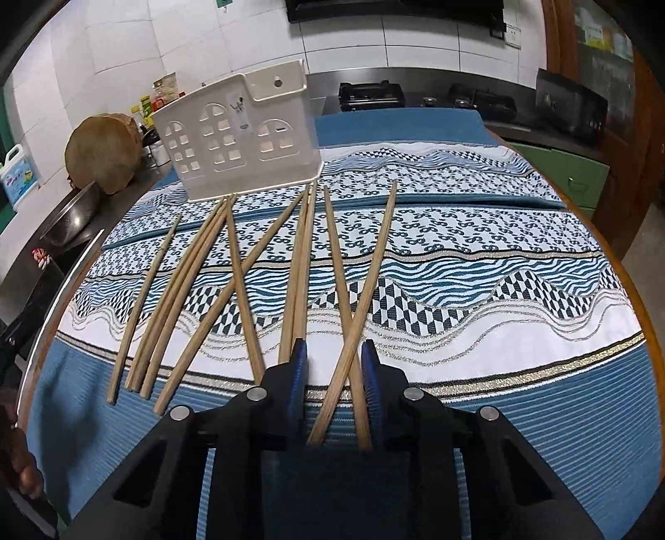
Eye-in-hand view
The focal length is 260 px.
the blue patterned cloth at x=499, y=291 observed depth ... 15.1 centimetres
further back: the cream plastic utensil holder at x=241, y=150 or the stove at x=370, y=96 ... the stove
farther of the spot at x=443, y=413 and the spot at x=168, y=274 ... the spot at x=168, y=274
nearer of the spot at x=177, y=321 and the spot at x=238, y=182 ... the spot at x=177, y=321
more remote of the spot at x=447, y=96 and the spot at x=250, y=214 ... the spot at x=447, y=96
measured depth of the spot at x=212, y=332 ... 16.6 centimetres
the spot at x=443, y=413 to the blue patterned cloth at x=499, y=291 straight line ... 12.4 centimetres
